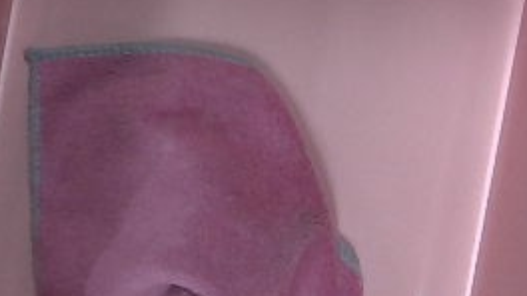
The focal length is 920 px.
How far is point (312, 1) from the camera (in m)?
0.410
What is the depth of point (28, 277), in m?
0.413
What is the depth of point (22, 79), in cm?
41.0
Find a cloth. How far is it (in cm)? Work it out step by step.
Position in the image: (190, 259)
Edges: (33, 267), (356, 260)
Span in the image = sqrt((356 - 33)^2 + (267 - 260)^2) = 323 px
True span ≈ 14.2 cm
Distance = focal length * true span / span in the image = 920 * 14.2 / 323 = 40.4 cm
